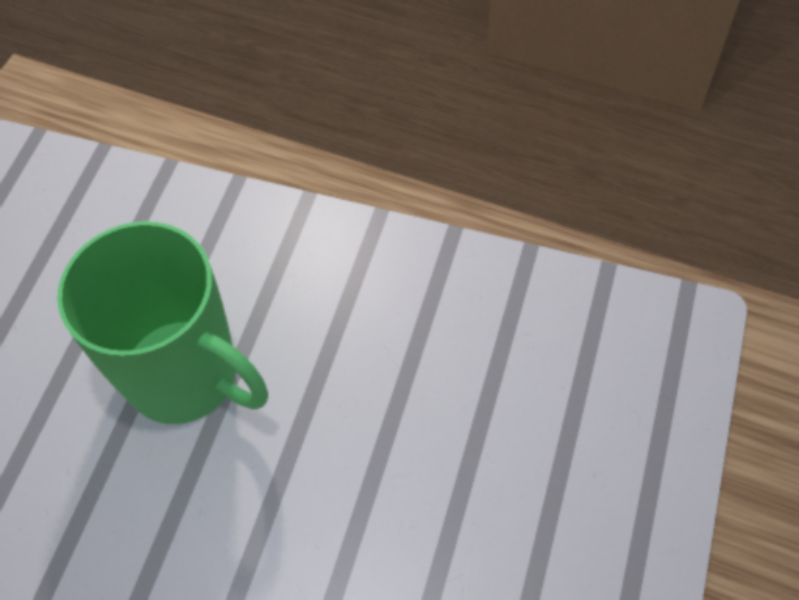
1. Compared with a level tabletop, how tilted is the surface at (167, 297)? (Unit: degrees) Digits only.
86
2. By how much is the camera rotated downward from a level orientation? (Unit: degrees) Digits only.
61
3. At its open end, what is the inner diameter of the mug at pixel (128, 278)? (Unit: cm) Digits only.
8
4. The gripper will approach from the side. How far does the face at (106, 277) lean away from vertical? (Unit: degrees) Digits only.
2
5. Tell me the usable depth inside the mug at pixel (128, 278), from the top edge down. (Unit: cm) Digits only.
11
